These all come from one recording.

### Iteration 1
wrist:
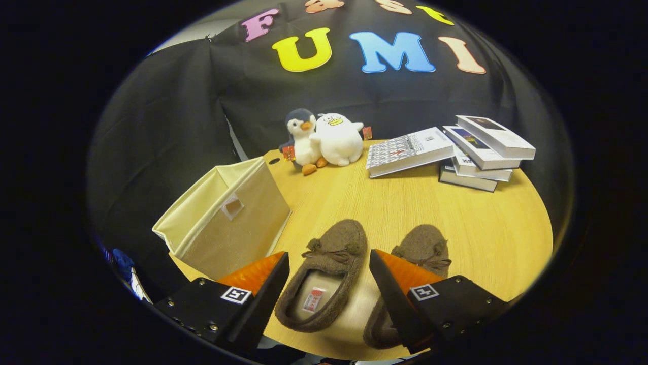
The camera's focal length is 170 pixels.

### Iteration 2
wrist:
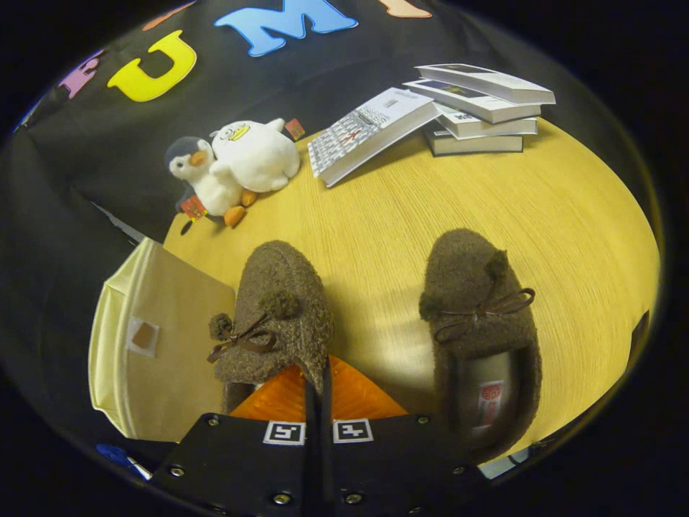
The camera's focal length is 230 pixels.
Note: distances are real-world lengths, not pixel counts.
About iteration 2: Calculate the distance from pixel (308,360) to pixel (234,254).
0.352 meters.

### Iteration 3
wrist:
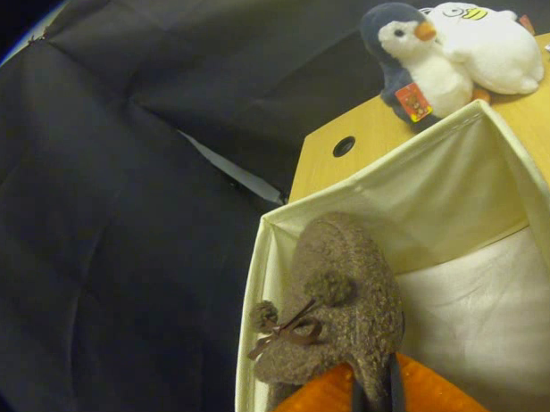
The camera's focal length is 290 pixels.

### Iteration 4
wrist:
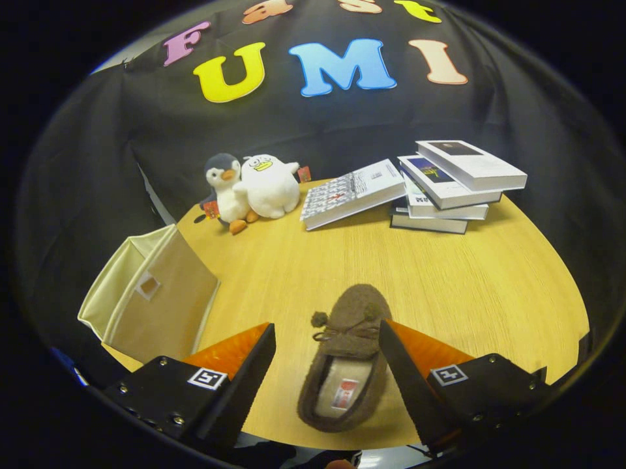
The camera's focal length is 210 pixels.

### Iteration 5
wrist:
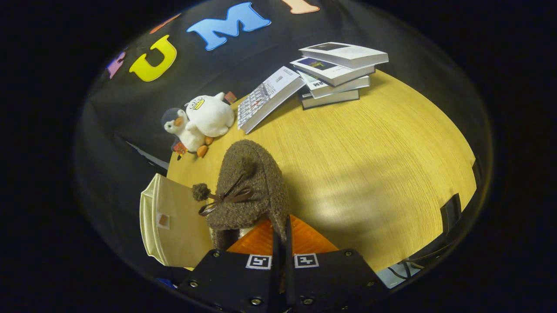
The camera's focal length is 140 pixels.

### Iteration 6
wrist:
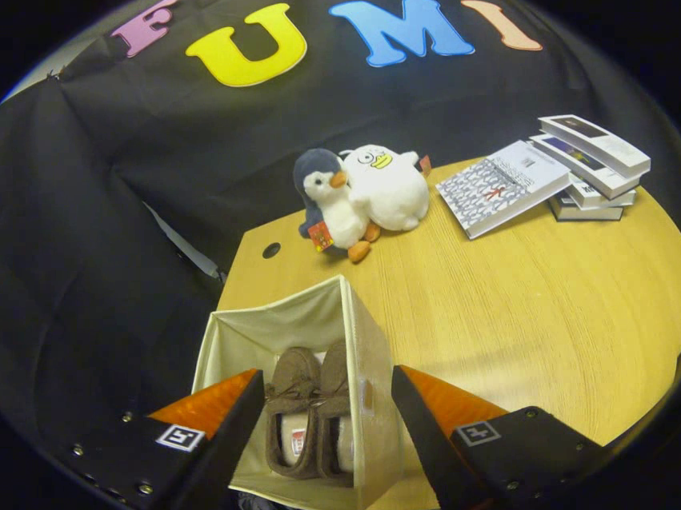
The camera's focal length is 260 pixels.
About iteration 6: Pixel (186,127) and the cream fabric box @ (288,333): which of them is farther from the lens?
Pixel (186,127).
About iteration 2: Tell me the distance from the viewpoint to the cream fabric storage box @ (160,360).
0.154 meters.
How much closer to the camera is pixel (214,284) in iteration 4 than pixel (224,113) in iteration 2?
0.111 meters.
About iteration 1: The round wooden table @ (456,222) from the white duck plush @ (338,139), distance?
0.411 meters.
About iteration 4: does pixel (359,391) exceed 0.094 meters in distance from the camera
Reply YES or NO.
YES.
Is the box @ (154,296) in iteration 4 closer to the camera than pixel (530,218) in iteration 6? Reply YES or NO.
YES.
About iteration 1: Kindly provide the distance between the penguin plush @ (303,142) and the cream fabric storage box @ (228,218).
0.372 meters.
